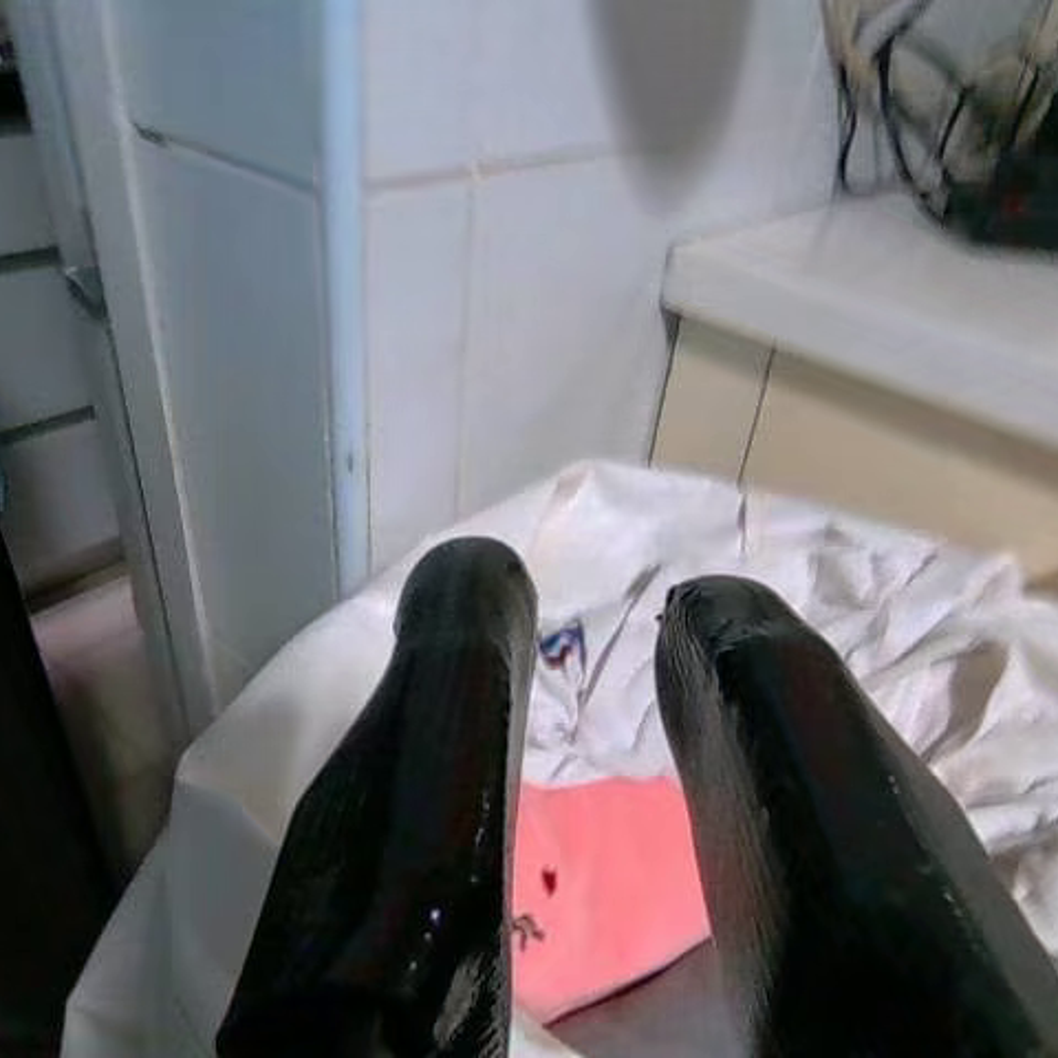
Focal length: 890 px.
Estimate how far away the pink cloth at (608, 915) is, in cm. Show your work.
True span ≈ 8.0 cm
Edge pixels: (597, 781), (615, 992)
Span in pixels = √((615 - 597)² + (992 - 781)²) = 212 px
Distance from the camera = focal length × true span / span in pixels = 890 × 8.0 / 212 = 33.6 cm
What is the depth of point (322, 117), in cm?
29.2
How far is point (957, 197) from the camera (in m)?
0.539
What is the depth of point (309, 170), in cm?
30.7
